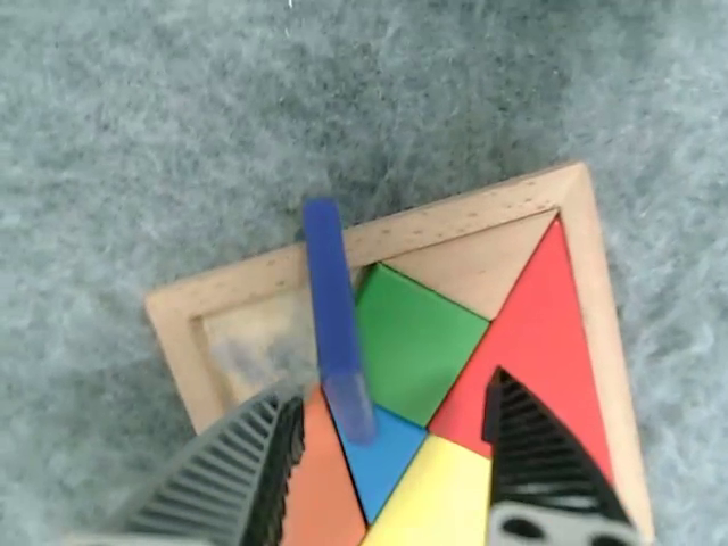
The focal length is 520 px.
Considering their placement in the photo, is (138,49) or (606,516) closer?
(606,516)

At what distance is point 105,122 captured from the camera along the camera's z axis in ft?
0.405

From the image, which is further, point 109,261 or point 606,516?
point 109,261

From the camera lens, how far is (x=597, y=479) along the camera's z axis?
81 millimetres

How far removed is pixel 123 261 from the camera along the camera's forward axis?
132mm

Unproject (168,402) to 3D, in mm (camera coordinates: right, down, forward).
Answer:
(-51, 37, 143)

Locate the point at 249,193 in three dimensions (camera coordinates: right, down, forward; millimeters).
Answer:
(-26, -19, 131)

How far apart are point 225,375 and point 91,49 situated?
0.084m

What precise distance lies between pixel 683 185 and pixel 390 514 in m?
0.119

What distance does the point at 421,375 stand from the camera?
131 millimetres

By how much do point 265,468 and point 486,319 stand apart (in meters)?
0.068

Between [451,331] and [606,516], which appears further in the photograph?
[451,331]

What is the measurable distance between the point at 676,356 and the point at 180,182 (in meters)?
0.147

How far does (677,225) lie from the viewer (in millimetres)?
144

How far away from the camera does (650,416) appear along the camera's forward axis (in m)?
0.156

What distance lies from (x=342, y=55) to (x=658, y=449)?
147 millimetres

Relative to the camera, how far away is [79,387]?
0.460ft

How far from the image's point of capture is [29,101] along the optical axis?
12.1 centimetres

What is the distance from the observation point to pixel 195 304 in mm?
127

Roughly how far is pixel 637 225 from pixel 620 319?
0.027m

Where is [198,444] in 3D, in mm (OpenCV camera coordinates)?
(-27, 31, 91)
